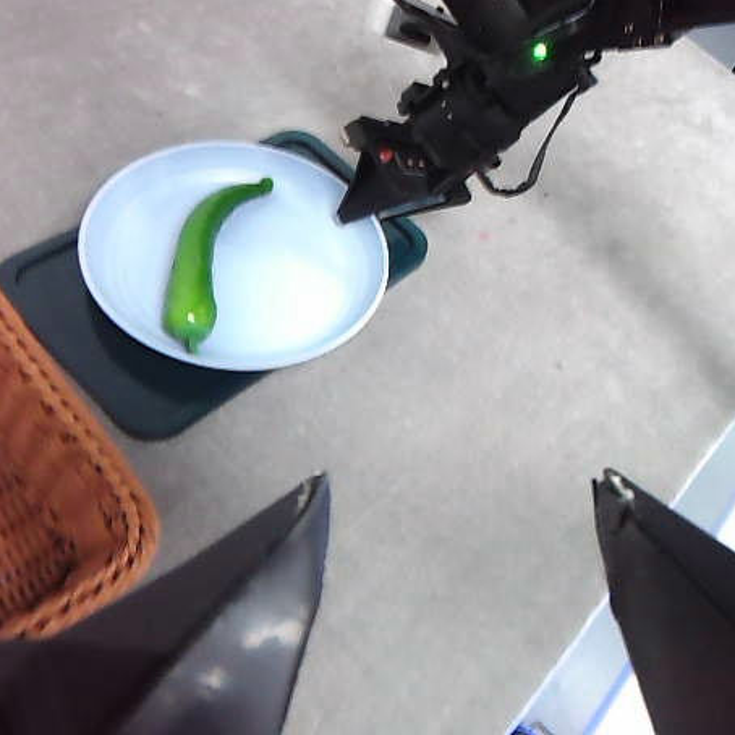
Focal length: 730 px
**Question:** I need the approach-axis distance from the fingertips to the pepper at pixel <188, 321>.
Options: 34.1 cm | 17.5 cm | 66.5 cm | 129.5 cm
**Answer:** 34.1 cm

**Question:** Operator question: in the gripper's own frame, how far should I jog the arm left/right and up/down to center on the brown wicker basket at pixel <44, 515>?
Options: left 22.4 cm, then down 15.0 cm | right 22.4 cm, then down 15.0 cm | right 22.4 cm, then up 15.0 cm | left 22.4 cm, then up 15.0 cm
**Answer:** left 22.4 cm, then down 15.0 cm

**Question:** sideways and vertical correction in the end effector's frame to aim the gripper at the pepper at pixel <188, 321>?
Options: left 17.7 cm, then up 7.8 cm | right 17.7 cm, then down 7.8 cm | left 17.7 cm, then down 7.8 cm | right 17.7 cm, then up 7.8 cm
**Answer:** left 17.7 cm, then down 7.8 cm

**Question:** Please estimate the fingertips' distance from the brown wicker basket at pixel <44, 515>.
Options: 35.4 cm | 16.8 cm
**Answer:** 35.4 cm

